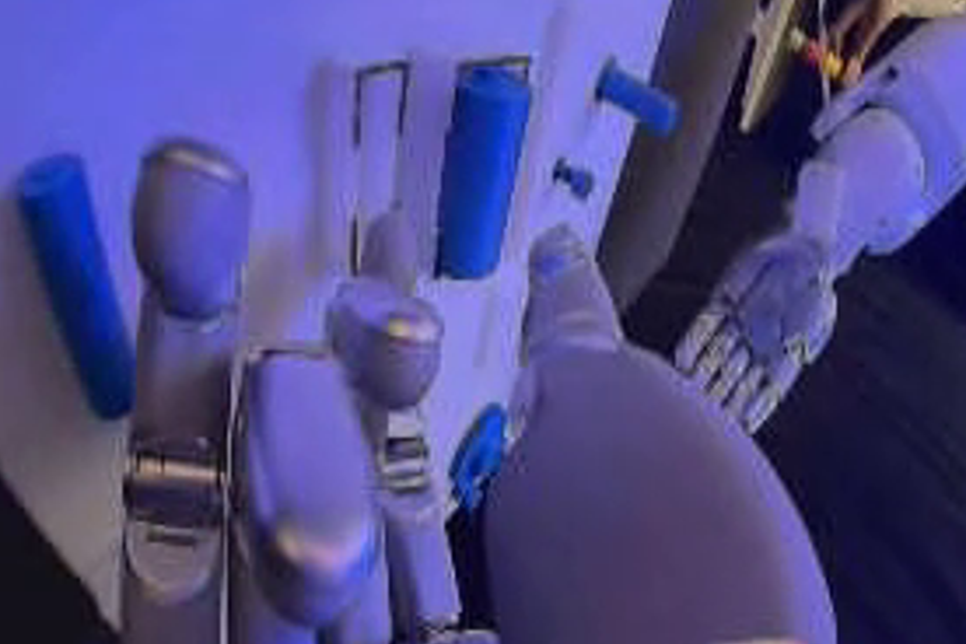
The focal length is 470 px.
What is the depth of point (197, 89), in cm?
9.3
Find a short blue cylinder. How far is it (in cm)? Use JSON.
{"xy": [488, 124], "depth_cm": 14.4}
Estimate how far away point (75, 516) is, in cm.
11.1
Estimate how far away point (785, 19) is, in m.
1.153
